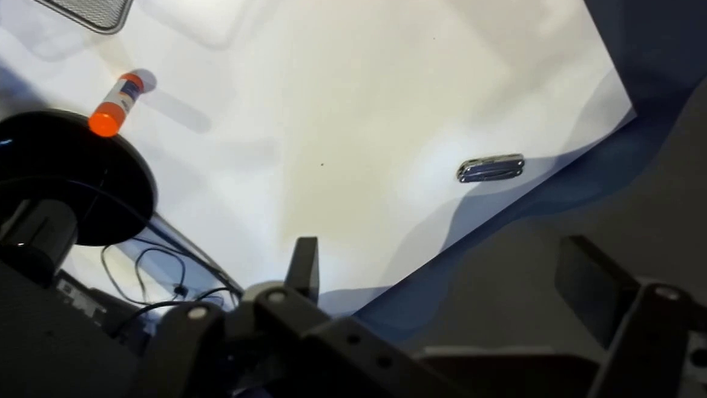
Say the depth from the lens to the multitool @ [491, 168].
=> In camera coordinates, the multitool @ [491, 168] has a depth of 65.6 cm.
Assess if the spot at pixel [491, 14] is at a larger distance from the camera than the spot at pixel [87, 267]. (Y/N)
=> N.
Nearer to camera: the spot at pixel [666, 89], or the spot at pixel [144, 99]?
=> Of the spot at pixel [666, 89] and the spot at pixel [144, 99], the one in front from the camera's view is the spot at pixel [144, 99].
